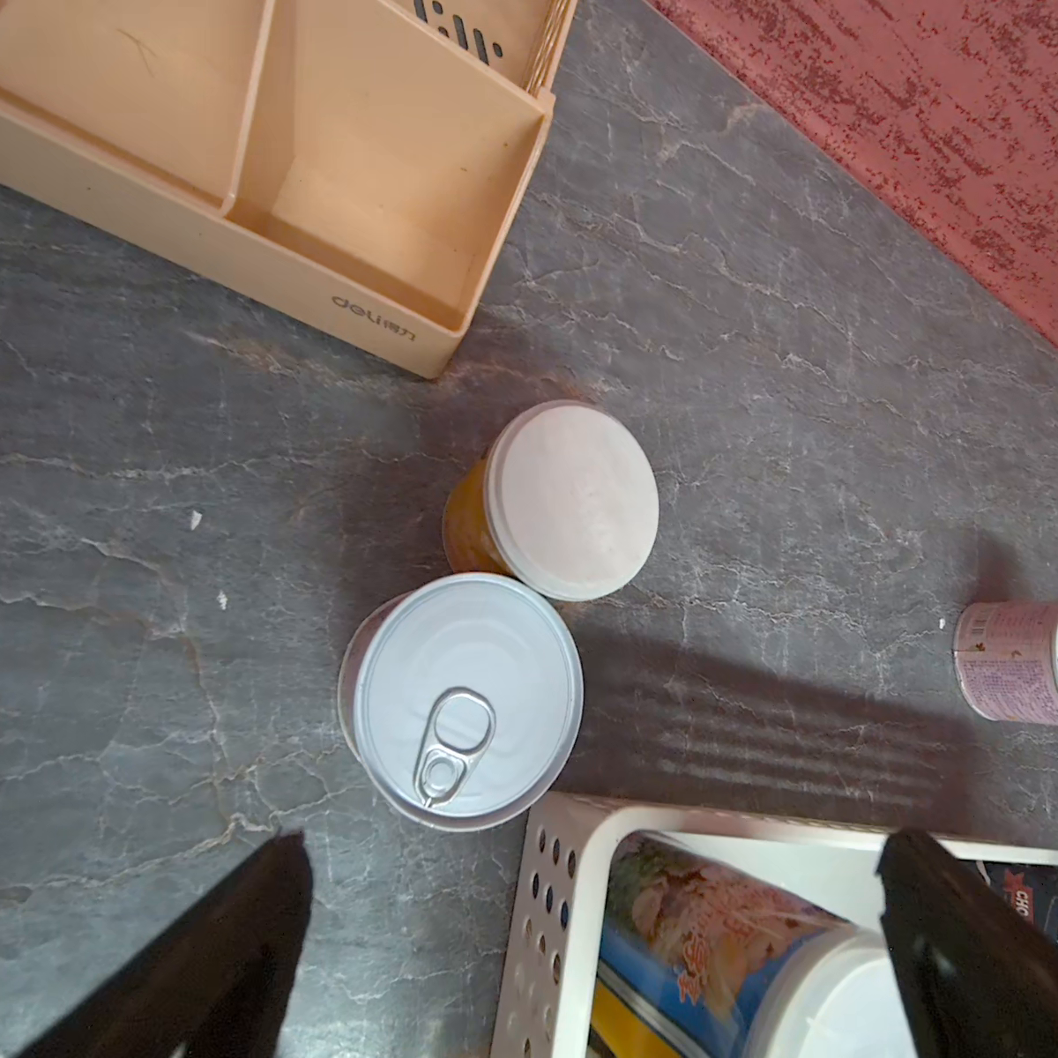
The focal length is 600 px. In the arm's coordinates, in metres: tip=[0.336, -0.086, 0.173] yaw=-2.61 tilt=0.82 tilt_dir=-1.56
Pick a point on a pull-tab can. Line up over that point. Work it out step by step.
Pull-tab can: at (463, 677)
Spot straight below the gripper: (439, 767)
Offset right in the image ≈ 0.007 m
Offset up in the image ≈ 0.025 m
Image right, in the arm's axes = (cos(yaw), sin(yaw)) = (cos(-2.61), sin(-2.61)) = (-0.862, -0.507)
Image up, in the arm's axes = (-sin(yaw), cos(yaw)) = (0.507, -0.862)
Move = offset right × image right + offset up × image up = 0.007 × (-0.862, -0.507) + 0.025 × (0.507, -0.862) = (0.007, -0.025) m
Goal = tip + move = (0.336, -0.086) + (0.007, -0.025) = (0.343, -0.111) m
Length of the move = √(0.007² + (-0.025)²) = 0.026 m
Already lined up (within 0.02 m)? 0.026 ≥ 0.02, so no
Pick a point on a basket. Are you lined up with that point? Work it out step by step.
Basket: at (545, 938)
Spot straight below the gripper: (439, 767)
Offset right in the image ≈ 0.044 m
Offset up in the image ≈ -0.059 m
Image right, in the arm's axes = (cos(yaw), sin(yaw)) = (cos(-2.61), sin(-2.61)) = (-0.862, -0.507)
Image up, in the arm's axes = (-sin(yaw), cos(yaw)) = (0.507, -0.862)
Move = offset right × image right + offset up × image up = 0.044 × (-0.862, -0.507) + (-0.059) × (0.507, -0.862) = (-0.068, 0.029) m
Goal = tip + move = (0.336, -0.086) + (-0.068, 0.029) = (0.268, -0.057) m
Length of the move = √((-0.068)² + 0.029²) = 0.074 m
Lined up (within 0.02 m)? 0.074 ≥ 0.02, so no
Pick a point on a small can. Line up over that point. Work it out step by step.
Small can: at (1039, 666)
Spot straight below the gripper: (439, 767)
Offset right in the image ≈ 0.359 m
Offset up in the image ≈ 0.026 m
Image right, in the arm's axes = (cos(yaw), sin(yaw)) = (cos(-2.61), sin(-2.61)) = (-0.862, -0.507)
Image up, in the arm's axes = (-sin(yaw), cos(yaw)) = (0.507, -0.862)
Move = offset right × image right + offset up × image up = 0.359 × (-0.862, -0.507) + 0.026 × (0.507, -0.862) = (-0.296, -0.204) m
Goal = tip + move = (0.336, -0.086) + (-0.296, -0.204) = (0.040, -0.290) m
Length of the move = √((-0.296)² + (-0.204)²) = 0.359 m
Already lined up (within 0.02 m)? 0.359 ≥ 0.02, so no
